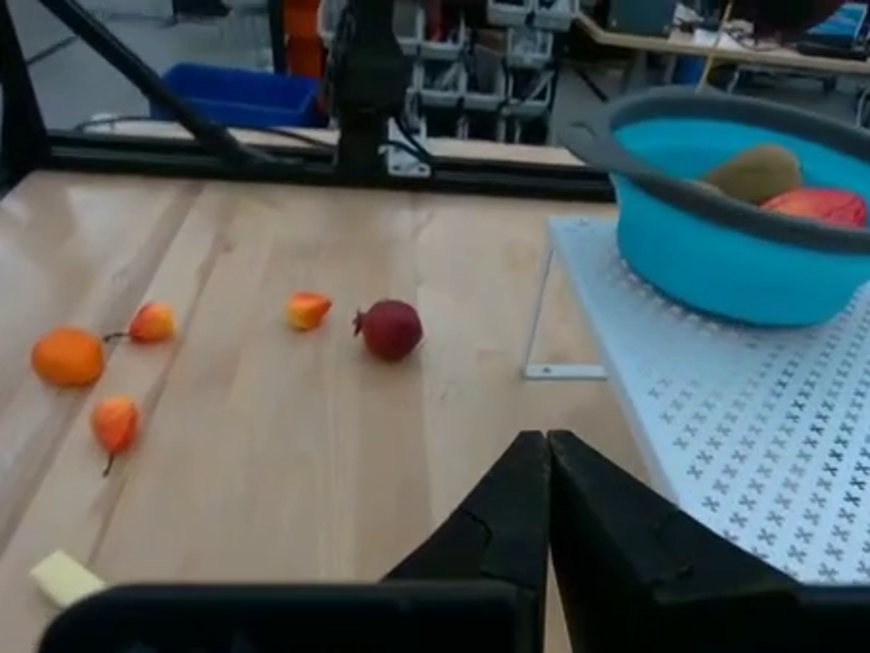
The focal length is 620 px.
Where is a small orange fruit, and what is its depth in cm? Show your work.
Pixel: (68, 352)
Edges: (68, 327), (68, 386)
Span in the image = 386 − 327 = 59 px
Actual span ≈ 4.2 cm
Depth = focal length × actual span ÷ span in the image = 620 × 4.2 ÷ 59 = 44.1 cm
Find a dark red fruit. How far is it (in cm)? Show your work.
Pixel: (388, 325)
Edges: (373, 303), (407, 355)
Span in the image = √((407 − 373)² + (355 − 303)²) = 62 px
Actual span ≈ 4.8 cm
Depth = focal length × actual span ÷ span in the image = 620 × 4.8 ÷ 62 = 48.0 cm
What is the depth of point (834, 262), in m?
0.286
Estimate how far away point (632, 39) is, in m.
2.086
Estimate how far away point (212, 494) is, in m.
0.383
